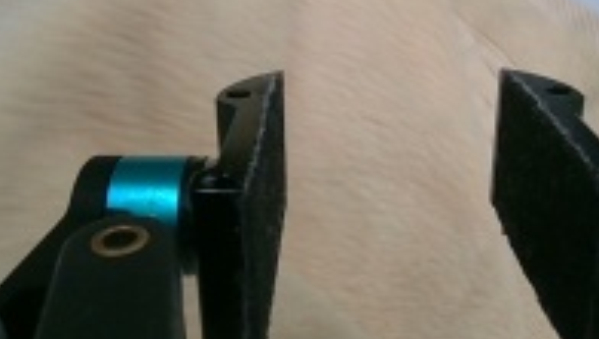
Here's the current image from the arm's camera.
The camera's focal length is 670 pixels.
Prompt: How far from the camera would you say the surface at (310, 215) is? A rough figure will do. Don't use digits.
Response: two hundred eleven millimetres

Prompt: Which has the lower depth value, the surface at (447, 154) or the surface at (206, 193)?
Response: the surface at (206, 193)

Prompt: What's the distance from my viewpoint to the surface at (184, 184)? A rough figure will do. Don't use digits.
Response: seventy-seven millimetres

